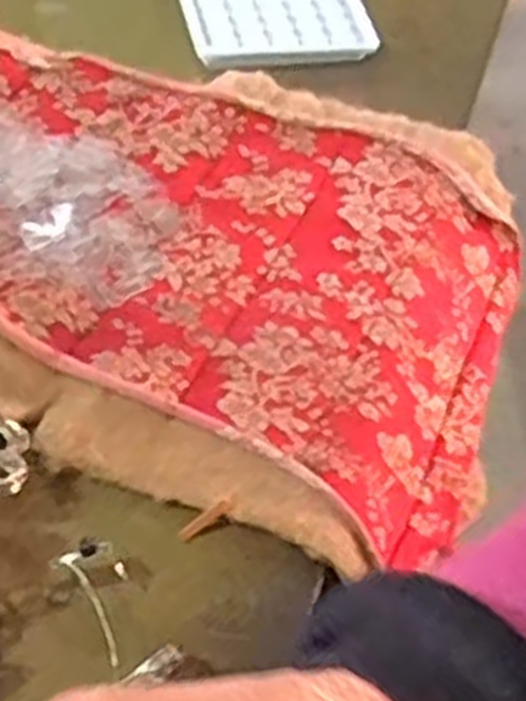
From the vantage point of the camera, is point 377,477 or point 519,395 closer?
point 377,477

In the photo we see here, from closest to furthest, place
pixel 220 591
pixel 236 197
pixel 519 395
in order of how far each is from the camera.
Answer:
pixel 220 591, pixel 236 197, pixel 519 395

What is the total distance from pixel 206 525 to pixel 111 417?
0.055 metres

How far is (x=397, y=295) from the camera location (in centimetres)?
45.6

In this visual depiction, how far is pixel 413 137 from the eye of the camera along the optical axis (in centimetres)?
51.4

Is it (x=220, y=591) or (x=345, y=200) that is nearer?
(x=220, y=591)

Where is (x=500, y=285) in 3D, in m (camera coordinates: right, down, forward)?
(0.111, -0.030, 0.508)

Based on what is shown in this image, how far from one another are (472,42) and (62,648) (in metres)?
0.395

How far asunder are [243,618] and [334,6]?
360 millimetres

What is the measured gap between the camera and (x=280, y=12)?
0.573 meters

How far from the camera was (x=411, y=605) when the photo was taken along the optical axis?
0.729 ft

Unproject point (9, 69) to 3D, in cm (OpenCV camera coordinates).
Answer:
(-12.1, -13.4, 50.3)

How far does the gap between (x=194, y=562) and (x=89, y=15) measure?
0.327 meters

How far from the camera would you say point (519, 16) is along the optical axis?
76.73 inches

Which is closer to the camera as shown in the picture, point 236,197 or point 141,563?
point 141,563

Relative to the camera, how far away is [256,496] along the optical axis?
381 mm

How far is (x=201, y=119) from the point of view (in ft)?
1.642

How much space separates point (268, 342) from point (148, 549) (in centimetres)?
10.3

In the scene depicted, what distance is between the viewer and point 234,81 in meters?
0.517

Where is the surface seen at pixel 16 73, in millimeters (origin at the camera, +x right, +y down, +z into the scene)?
(-118, -132, 503)

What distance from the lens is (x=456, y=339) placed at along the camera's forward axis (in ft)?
1.545

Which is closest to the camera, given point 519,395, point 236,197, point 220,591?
point 220,591

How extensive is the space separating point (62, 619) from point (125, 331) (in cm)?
12.3
